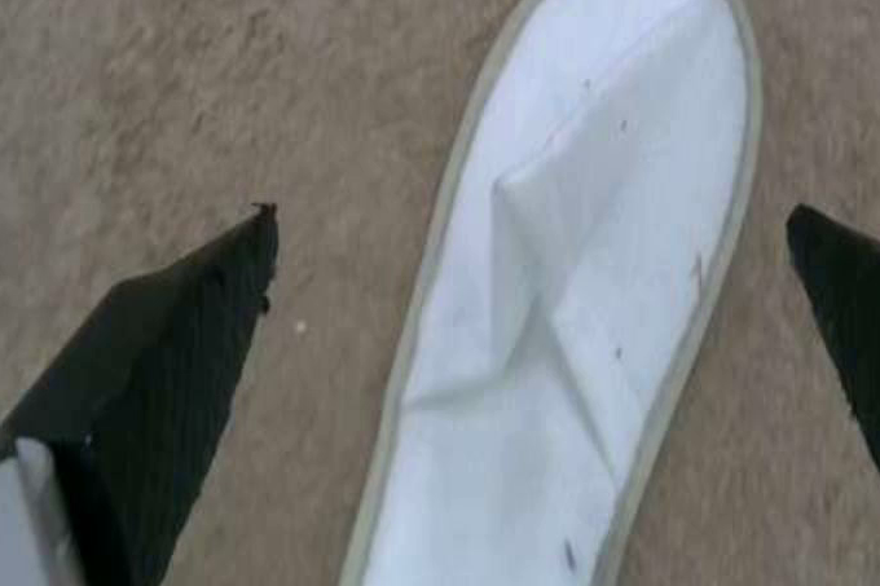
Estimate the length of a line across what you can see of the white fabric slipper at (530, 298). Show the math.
Physical size ≈ 10.2 cm
Edge pixels: (420, 264), (696, 350)
Apparent size = √((696 - 420)² + (350 - 264)²) = 289 px
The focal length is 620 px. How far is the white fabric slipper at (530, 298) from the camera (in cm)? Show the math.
Depth = focal length × physical size / apparent size = 620 × 10.2 / 289 = 21.9 cm
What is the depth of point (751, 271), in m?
0.237
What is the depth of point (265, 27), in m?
0.269
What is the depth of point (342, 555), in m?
0.215
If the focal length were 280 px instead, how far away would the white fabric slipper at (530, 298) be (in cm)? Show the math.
Depth = focal length × physical size / apparent size = 280 × 10.2 / 289 = 9.9 cm
